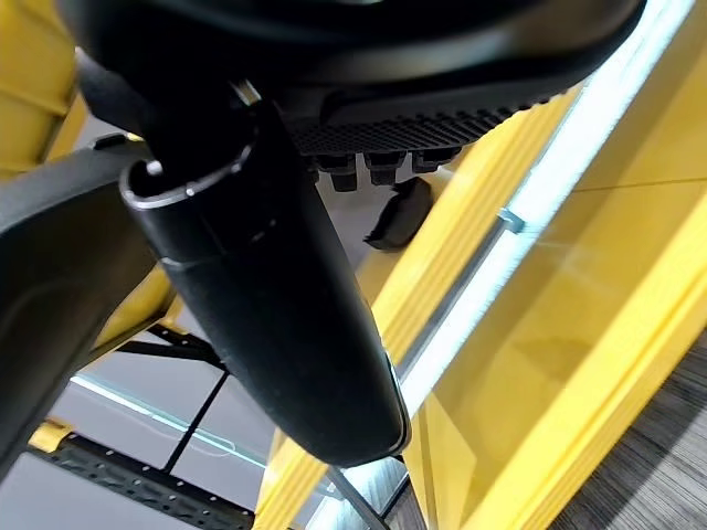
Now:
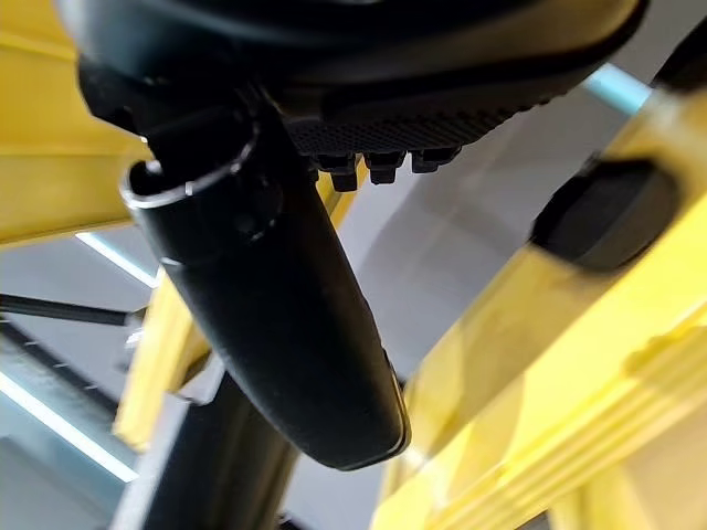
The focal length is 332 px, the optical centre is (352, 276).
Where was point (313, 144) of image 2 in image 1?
on the gripper
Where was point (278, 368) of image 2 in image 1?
on the gripper
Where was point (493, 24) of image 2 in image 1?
on the gripper
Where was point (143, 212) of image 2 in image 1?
on the gripper
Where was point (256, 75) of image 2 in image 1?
on the gripper
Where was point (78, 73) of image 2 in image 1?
on the gripper
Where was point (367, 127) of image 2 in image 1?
on the gripper
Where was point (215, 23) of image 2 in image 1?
on the gripper
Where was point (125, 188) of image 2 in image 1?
on the gripper
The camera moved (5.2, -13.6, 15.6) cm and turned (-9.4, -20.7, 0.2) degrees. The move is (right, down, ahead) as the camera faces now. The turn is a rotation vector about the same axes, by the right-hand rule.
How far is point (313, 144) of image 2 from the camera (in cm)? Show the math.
In image 1: it moves with the camera, so can't triangulate
Estimated depth ≈ 6.8 cm
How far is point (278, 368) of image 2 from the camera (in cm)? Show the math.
In image 1: it moves with the camera, so can't triangulate
Estimated depth ≈ 7.1 cm
